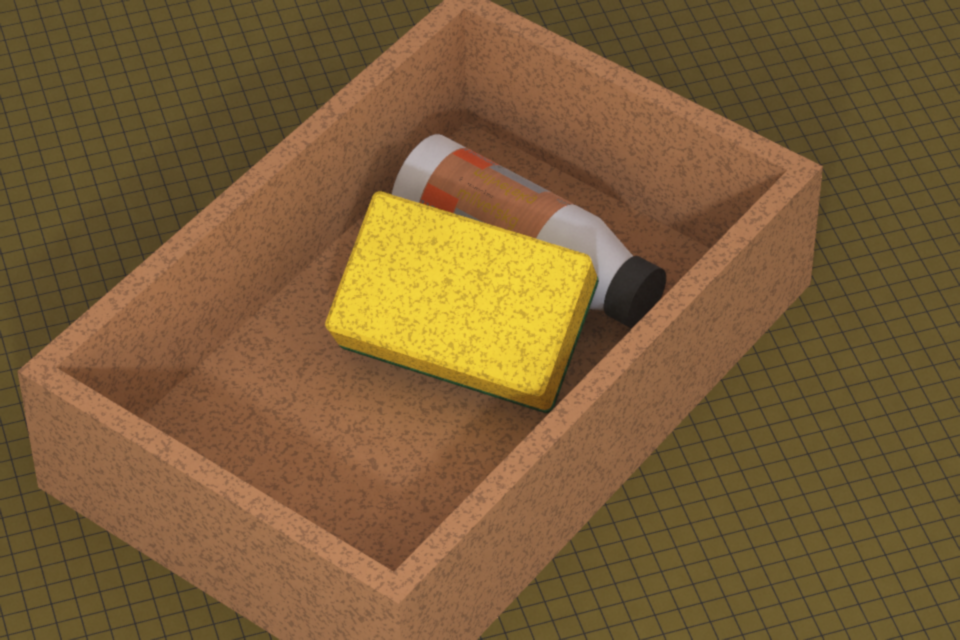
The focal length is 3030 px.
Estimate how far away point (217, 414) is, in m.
1.326
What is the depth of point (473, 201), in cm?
135.7
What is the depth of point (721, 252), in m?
1.291
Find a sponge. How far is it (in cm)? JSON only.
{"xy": [463, 301], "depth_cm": 130.4}
